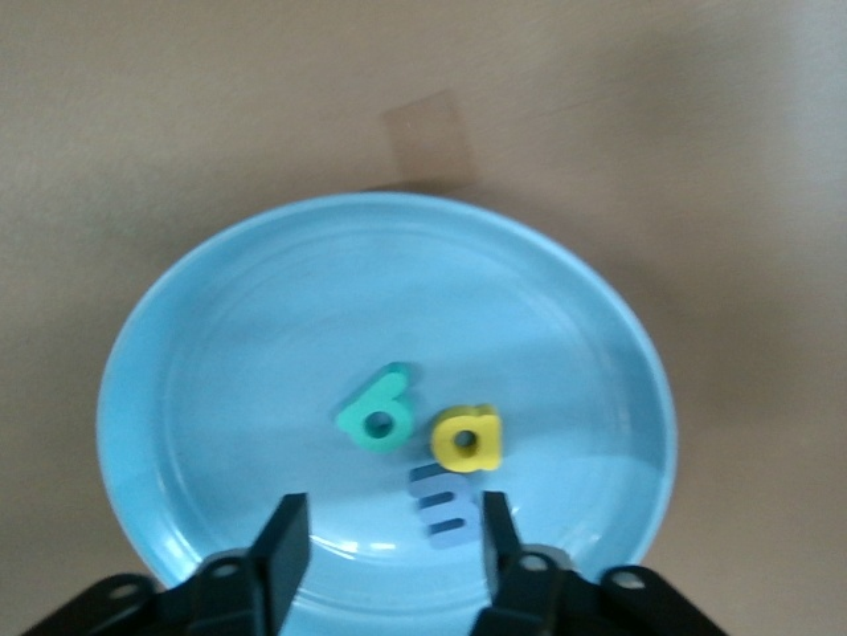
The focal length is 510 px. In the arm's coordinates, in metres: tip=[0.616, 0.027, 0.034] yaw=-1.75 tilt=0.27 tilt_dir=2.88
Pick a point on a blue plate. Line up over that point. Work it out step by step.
Blue plate: at (240, 357)
Where the gripper would land: (402, 453)
Gap right in the image ≈ -0.056 m
Gap up in the image ≈ 0.042 m
Image right, in the arm's axes = (cos(yaw), sin(yaw)) = (cos(-1.75), sin(-1.75)) = (-0.178, -0.984)
Image up, in the arm's axes = (-sin(yaw), cos(yaw)) = (0.984, -0.178)
Move = gap right · image right + gap up · image up = -0.056 · (-0.178, -0.984) + 0.042 · (0.984, -0.178) = (0.051, 0.048) m
Goal = tip + move = (0.616, 0.027) + (0.051, 0.048) = (0.667, 0.075) m
Length of the move = √(0.051² + 0.048²) = 0.070 m
Lined up before moving (within 0.02 m)? 0.070 ≥ 0.02, so no
